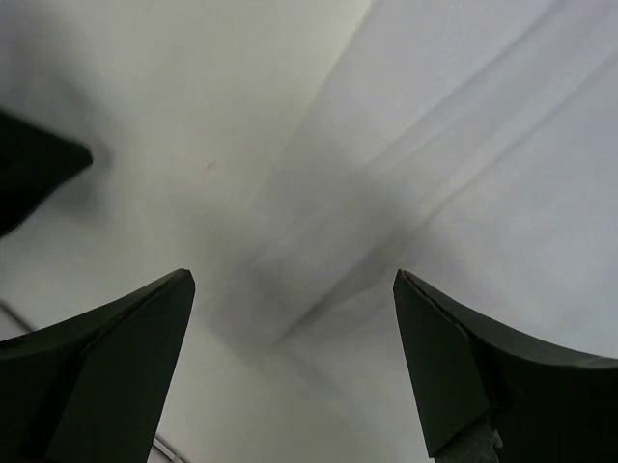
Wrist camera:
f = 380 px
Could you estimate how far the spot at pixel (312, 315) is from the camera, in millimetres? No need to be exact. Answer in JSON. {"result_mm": 247}
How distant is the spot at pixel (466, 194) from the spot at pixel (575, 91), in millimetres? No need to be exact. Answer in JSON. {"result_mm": 71}
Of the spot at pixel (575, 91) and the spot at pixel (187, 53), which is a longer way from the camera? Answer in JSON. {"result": "spot at pixel (187, 53)"}
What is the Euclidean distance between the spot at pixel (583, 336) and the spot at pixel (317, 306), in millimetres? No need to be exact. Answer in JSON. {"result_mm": 156}
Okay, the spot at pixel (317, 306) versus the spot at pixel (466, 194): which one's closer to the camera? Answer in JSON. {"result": "spot at pixel (466, 194)"}
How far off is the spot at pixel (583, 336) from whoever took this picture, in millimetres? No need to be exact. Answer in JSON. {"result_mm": 215}
